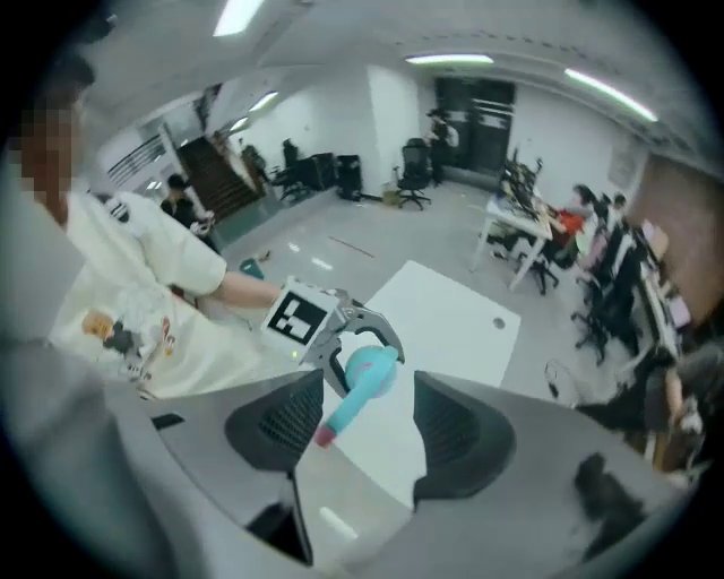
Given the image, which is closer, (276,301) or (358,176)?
(276,301)

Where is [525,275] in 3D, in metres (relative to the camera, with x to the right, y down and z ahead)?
(1.964, -0.184, 1.657)

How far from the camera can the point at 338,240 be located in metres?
2.419

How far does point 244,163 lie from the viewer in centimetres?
307.6

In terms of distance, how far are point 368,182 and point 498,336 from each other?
3359 millimetres

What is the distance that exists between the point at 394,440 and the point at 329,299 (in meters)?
0.503

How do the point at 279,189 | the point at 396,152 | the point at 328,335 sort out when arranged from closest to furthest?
the point at 328,335 → the point at 396,152 → the point at 279,189

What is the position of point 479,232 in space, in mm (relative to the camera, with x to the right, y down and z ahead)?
(1705, -880, 2247)

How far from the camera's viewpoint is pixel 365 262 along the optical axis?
2046 mm

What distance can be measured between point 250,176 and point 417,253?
448.2cm

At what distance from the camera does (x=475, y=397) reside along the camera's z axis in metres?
0.061

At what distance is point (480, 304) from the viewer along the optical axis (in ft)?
2.184

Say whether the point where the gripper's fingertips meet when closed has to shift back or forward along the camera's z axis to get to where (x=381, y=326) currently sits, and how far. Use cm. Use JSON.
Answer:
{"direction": "forward", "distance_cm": 13.6}

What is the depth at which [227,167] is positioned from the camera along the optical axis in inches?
123.73

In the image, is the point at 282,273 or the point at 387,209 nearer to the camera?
the point at 282,273

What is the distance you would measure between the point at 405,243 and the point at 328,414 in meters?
2.123

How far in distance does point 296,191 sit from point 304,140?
120.0 cm

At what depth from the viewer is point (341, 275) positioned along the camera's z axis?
6.421 ft

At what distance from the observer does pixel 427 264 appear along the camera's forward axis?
1933 millimetres

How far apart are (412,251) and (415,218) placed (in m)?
0.886

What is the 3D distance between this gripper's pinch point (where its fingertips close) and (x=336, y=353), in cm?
14.7

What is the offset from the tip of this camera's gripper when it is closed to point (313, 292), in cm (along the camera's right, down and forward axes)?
(-5.3, -5.1, 8.0)

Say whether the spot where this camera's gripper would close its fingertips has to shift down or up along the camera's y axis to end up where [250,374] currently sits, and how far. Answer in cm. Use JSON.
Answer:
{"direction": "down", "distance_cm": 13.6}

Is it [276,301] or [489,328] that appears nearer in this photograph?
[276,301]

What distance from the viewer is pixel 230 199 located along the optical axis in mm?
3306

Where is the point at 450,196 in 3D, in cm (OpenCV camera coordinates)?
(177.5, -199.1, 312.8)

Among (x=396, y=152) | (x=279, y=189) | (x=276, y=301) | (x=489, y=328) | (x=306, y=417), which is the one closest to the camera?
(x=306, y=417)
